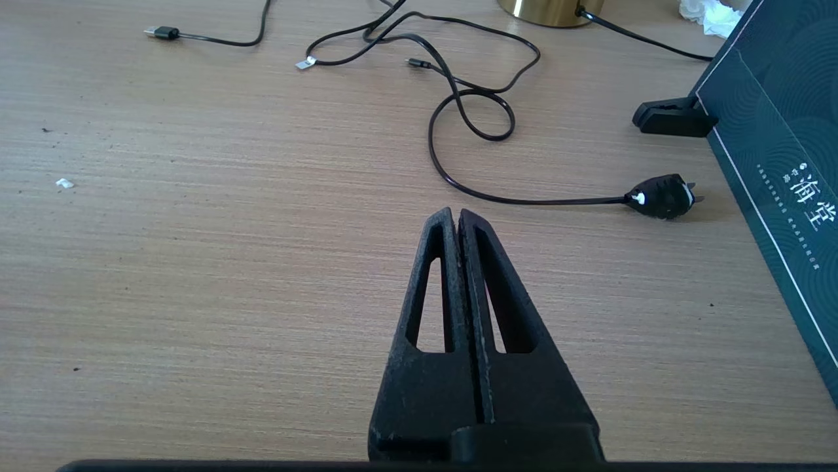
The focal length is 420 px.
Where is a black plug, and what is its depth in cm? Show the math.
Position in the image: (662, 197)
Edges: (654, 177), (671, 218)
Size in the image = √((671 − 654)² + (218 − 177)²) = 44 px
Actual size ≈ 3.1 cm
Depth = focal length × actual size ÷ size in the image = 420 × 3.1 ÷ 44 = 29.6 cm
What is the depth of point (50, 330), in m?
0.236
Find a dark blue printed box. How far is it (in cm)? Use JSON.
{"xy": [766, 87], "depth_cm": 29.1}
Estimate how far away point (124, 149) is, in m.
0.316
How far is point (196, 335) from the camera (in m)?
0.237
